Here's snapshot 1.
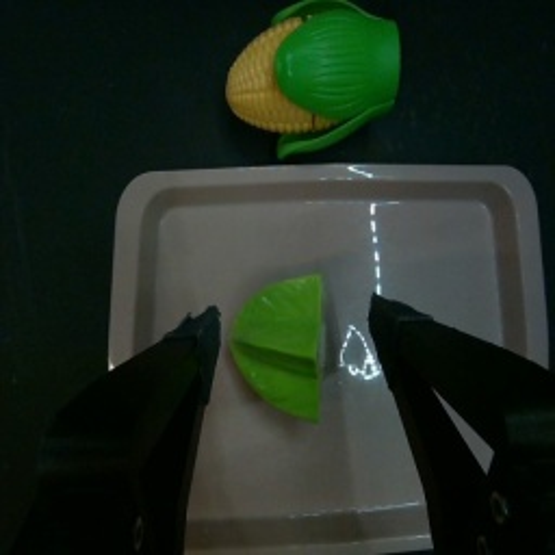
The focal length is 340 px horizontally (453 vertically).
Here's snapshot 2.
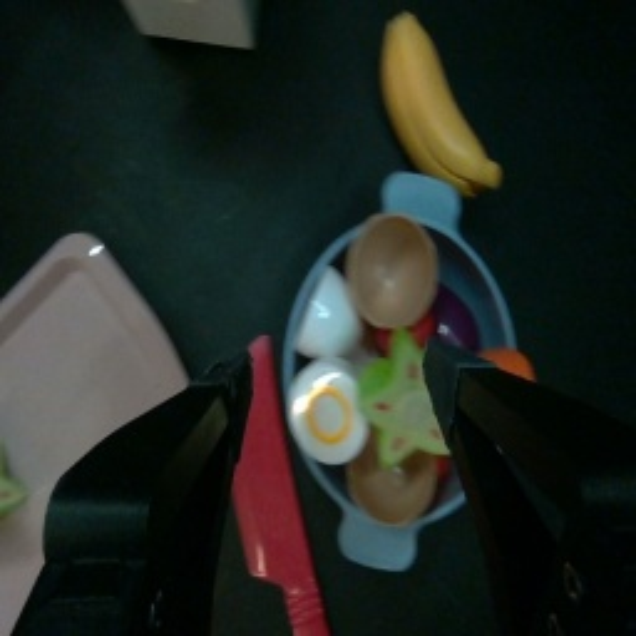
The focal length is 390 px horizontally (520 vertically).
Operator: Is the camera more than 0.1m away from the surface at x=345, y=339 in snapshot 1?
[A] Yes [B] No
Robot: A
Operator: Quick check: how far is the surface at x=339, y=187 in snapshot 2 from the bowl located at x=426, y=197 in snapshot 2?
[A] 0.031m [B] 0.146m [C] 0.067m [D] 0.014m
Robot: C
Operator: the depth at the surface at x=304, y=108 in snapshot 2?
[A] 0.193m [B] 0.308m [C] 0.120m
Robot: B
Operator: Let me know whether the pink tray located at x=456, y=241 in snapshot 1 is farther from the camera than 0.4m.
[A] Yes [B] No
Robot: B
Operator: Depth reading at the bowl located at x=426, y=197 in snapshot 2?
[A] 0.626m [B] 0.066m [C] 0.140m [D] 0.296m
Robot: D
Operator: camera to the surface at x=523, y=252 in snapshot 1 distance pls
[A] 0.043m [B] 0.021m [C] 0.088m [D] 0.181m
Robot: D
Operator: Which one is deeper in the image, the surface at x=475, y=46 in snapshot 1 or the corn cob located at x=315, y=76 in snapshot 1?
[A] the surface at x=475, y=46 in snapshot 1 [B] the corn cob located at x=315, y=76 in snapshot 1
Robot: A
